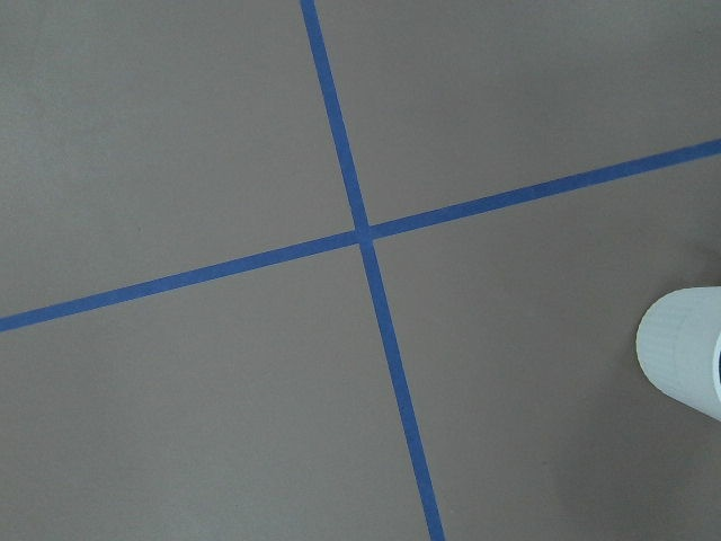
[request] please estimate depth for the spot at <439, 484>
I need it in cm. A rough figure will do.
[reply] 37 centimeters
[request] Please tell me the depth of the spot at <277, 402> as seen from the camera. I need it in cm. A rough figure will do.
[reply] 37 centimeters
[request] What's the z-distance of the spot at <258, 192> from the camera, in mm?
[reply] 376 millimeters
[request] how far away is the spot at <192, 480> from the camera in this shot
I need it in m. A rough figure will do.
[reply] 0.38 meters
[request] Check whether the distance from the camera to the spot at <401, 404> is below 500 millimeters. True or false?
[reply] True
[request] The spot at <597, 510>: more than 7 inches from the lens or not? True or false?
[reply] True
